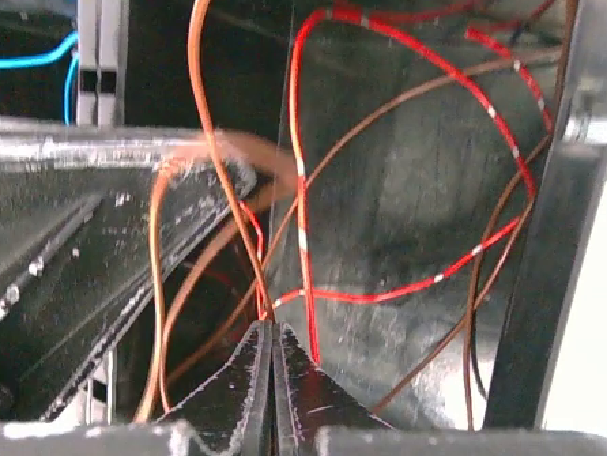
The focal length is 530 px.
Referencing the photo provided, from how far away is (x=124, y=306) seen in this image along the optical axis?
0.381 feet

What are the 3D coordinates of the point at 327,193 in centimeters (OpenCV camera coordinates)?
(0.8, -1.2, 19.7)

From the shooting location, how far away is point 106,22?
0.140 m

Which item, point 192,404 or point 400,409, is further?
point 400,409

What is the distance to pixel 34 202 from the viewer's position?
0.327 ft

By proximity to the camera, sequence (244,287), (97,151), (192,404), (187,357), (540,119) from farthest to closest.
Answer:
(244,287), (187,357), (540,119), (97,151), (192,404)

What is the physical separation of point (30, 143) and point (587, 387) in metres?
0.166

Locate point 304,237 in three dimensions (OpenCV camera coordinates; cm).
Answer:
(0.0, 0.4, 19.8)

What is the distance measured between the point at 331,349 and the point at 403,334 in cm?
3.0

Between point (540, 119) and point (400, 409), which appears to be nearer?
point (540, 119)

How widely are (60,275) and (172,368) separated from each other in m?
0.077

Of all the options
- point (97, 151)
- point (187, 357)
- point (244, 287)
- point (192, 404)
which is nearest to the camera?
point (192, 404)

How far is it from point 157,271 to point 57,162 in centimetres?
3.3

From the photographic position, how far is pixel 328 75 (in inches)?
7.57

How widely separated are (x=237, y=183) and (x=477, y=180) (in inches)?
3.28

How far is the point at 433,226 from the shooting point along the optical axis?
178 millimetres

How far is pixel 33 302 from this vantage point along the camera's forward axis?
10.6 cm

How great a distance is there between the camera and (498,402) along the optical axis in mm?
102

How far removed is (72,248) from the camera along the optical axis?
107 millimetres

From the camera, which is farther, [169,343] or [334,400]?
[169,343]

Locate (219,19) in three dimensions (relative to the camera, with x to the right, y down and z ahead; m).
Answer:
(-0.024, -0.059, 0.156)

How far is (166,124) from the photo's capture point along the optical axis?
15.4cm

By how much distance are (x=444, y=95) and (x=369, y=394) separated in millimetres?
107
